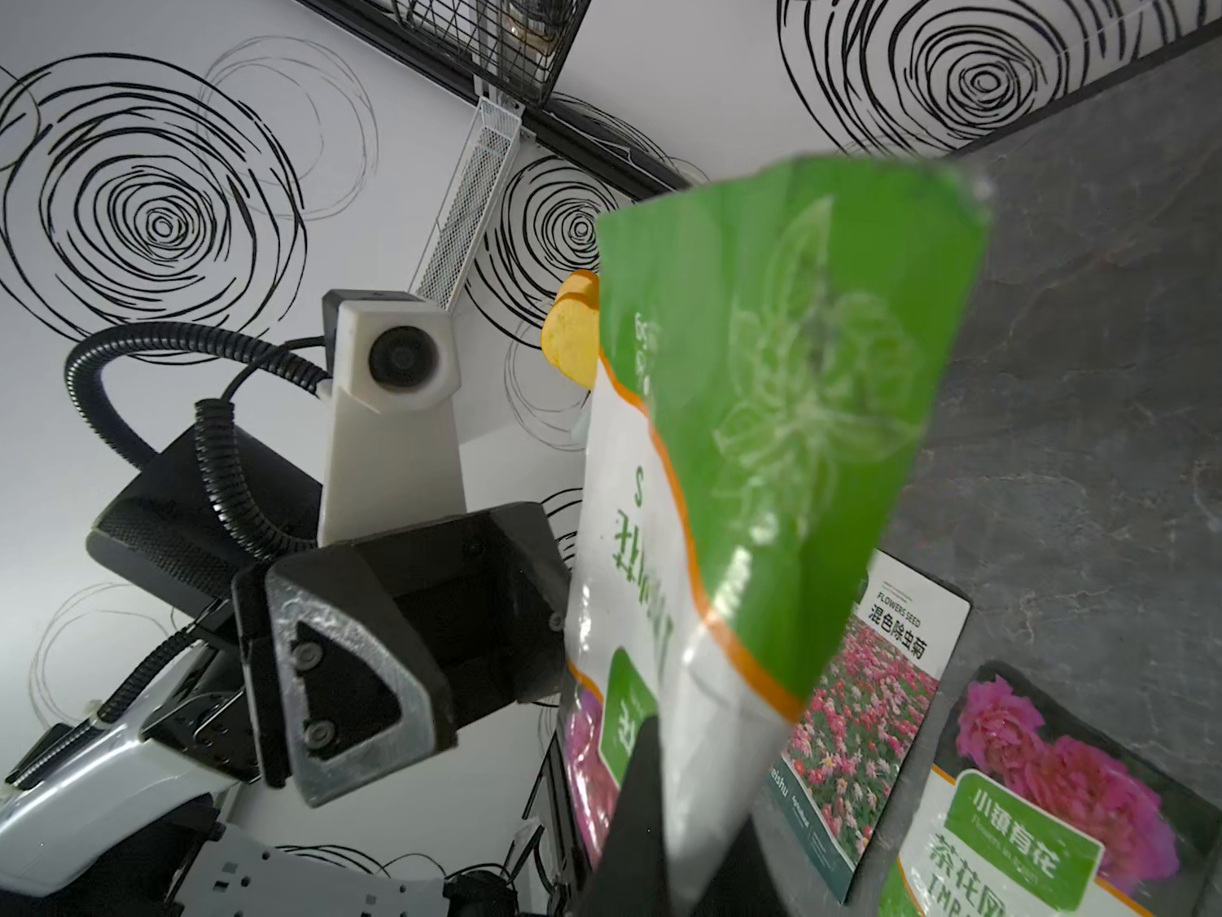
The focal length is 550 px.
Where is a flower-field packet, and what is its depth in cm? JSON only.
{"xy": [834, 772], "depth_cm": 33.6}
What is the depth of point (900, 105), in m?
0.491
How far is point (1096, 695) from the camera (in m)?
0.232
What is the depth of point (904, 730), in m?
0.303
